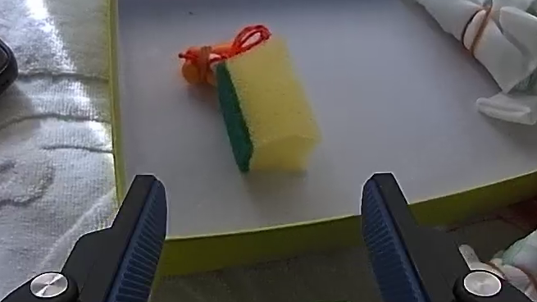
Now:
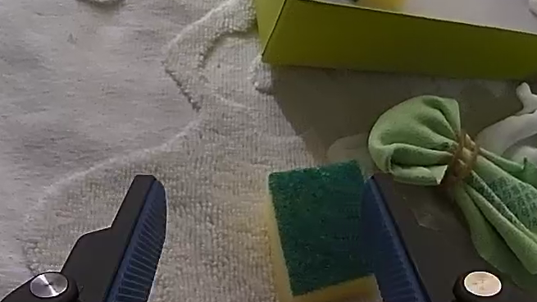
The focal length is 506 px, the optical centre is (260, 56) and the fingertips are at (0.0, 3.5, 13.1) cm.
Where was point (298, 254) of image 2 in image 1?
out of view
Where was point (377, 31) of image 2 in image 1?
[245, 245]
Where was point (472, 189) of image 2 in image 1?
out of view
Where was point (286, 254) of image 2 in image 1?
out of view
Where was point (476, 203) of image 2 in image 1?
out of view
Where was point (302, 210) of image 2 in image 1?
out of view
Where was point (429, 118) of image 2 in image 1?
out of view
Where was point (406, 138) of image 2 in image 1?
out of view
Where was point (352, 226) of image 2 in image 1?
out of view
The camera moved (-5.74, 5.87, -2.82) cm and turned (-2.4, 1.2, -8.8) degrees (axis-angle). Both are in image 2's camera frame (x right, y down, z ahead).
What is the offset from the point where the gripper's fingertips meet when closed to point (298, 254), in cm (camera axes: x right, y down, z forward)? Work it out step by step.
Match in image 1: out of view, so can't triangulate
Depth ~ 12.1 cm
Right of the camera ~ 0.9 cm
Down from the camera ~ 5.0 cm
Offset = (right, down, depth) - fingertips = (0.9, 5.0, 12.1) - (0.0, 3.5, 13.1) = (0.9, 1.5, -1.0) cm
Between the fingers? maybe
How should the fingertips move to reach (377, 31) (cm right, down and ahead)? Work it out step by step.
Match in image 1: (245, 245)
Lens distortion: small
Corrected for the turn = (245, 245) rotated by (2.4, -1.2, 8.8) degrees = (208, 216)
Parallax in y = 216 - 31 = 185 px
Pixels from centre = 216 - 56 = 160 px
Depth = (focal length * move down - pixels from centre * move ahead) / parallax = (506 * 5.87 - 160 * (-2.82)) / 185 = (2970.22 - (-451.2)) / 185 = 3421.42 / 185 = 18.5 cm
Right of the camera = (x - centre x) * depth / focal length = (377 - 260) * 18.5 / 506 = 4.3 cm
Down from the camera = (y - centre y) * depth / focal length = (31 - 56) * 18.5 / 506 = -0.9 cm
Offset = (right, down, depth) - fingertips = (4.3, -0.9, 18.5) - (0.0, 3.5, 13.1) = (4.3, -4.4, 5.4) cm
Between the fingers? no
